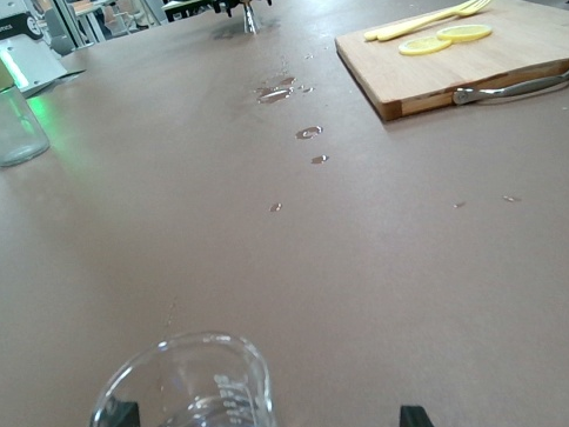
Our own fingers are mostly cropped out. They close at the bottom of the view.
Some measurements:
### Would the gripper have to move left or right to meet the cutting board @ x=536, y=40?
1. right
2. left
1

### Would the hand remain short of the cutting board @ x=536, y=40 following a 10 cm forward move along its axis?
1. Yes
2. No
1

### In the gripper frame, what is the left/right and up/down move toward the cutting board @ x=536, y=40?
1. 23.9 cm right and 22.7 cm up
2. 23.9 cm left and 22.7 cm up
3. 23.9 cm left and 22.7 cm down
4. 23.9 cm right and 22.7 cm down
1

